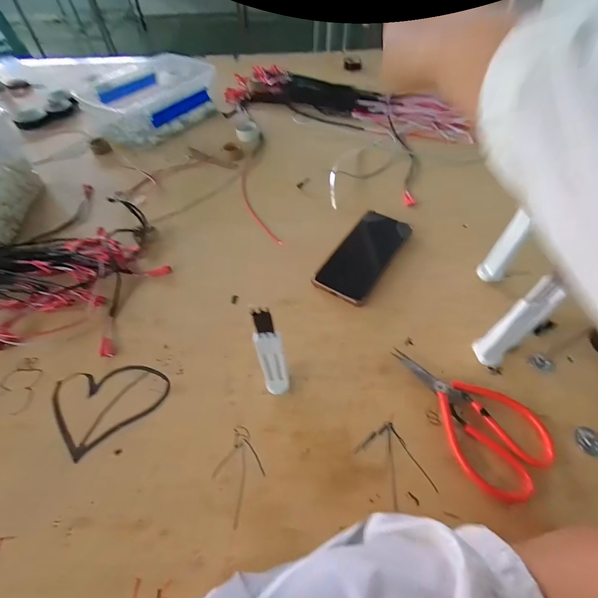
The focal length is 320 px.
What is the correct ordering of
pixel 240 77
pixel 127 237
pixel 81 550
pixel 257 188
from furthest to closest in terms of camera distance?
1. pixel 240 77
2. pixel 257 188
3. pixel 127 237
4. pixel 81 550

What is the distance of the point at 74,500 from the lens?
28.0 centimetres

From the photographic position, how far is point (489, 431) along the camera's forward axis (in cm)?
29.8

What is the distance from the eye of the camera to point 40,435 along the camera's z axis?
0.317m

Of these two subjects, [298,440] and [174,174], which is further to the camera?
[174,174]

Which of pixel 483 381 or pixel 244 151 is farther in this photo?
pixel 244 151

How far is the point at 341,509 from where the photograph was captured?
0.270 metres

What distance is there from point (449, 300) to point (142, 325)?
0.381 metres

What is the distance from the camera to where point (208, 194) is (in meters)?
0.532

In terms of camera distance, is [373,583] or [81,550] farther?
[81,550]

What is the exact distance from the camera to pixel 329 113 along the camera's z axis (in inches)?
26.87

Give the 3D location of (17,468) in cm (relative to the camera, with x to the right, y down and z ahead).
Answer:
(-26.4, 15.9, 29.8)

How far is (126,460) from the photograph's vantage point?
0.301m

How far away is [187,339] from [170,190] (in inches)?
11.57

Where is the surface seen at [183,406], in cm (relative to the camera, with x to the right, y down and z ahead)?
(-11.9, 11.1, 32.8)

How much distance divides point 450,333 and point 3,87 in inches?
46.47

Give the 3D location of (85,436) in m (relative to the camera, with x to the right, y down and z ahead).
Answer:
(-0.209, 0.135, 0.310)

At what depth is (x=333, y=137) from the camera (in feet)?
2.070

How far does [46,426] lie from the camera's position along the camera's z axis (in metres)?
0.323

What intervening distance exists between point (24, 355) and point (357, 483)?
0.393m

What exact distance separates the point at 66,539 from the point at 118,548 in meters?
0.046

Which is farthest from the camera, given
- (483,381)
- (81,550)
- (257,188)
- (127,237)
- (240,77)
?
(240,77)
